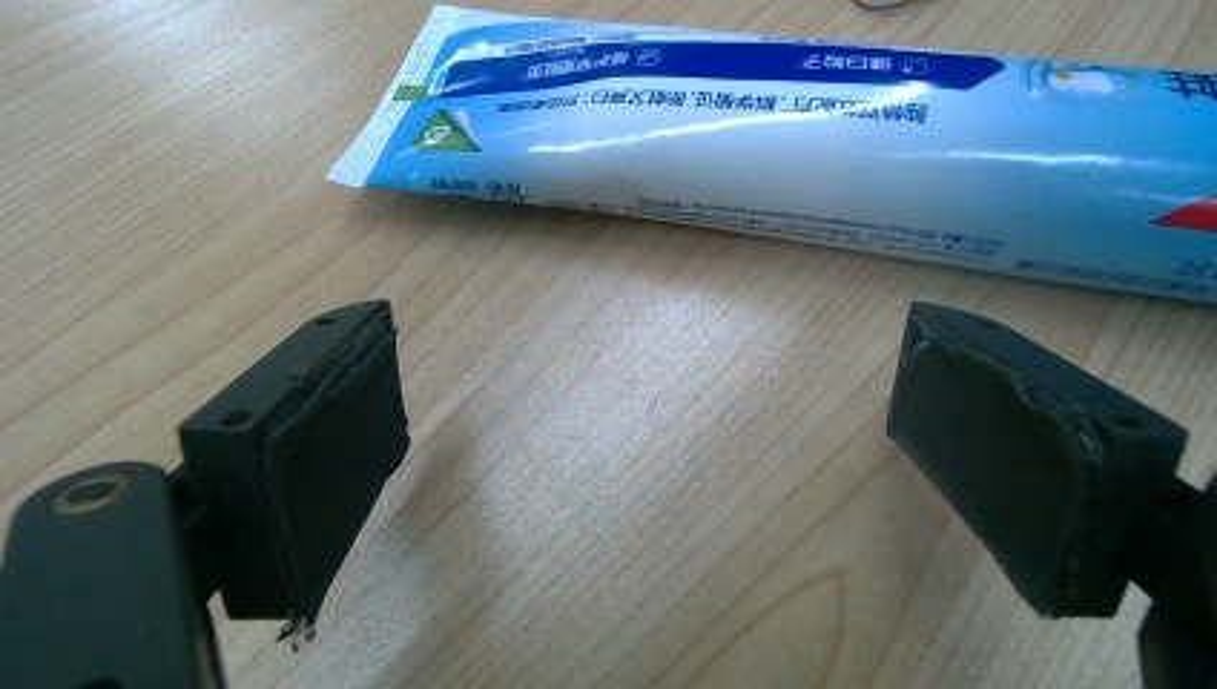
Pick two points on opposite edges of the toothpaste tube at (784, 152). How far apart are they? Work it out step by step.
True span ≈ 3.5 cm
Edges: (774, 232), (799, 42)
Span in pixels = √((799 - 774)² + (232 - 42)²) = 192 px
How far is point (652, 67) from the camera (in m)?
0.118
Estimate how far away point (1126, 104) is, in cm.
9.8
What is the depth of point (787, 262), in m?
0.128
